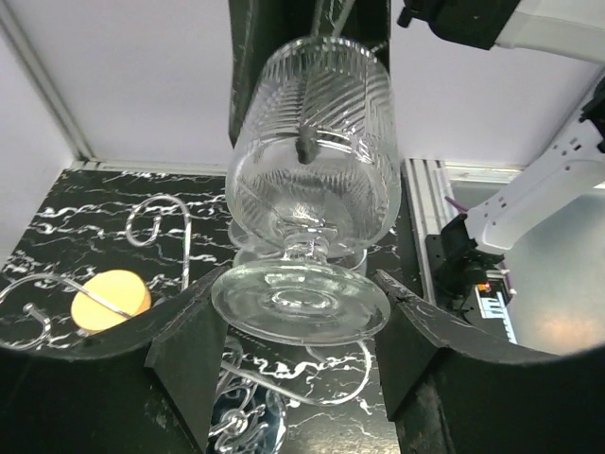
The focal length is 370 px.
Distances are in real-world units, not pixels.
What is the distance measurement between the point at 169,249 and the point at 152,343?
63.9 centimetres

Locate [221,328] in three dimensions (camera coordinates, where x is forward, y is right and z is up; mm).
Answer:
(124, -28, -33)

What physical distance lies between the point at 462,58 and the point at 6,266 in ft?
2.910

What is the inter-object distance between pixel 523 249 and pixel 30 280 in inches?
35.31

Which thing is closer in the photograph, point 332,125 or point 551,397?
point 551,397

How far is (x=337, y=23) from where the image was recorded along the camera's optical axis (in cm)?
15.9

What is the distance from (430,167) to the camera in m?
0.822

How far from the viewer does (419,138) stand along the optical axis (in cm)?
79.1

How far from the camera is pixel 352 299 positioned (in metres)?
0.112

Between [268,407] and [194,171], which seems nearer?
[268,407]

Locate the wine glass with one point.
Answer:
(312, 142)

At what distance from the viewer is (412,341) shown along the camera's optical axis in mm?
87

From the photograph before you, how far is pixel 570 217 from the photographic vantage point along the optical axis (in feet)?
2.473

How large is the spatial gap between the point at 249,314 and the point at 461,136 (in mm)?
785

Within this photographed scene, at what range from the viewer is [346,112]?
135 mm

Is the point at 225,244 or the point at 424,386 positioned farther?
the point at 225,244

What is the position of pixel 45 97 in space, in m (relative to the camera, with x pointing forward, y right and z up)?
(0.713, -0.505, 0.259)

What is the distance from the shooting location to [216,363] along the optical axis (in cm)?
11.8
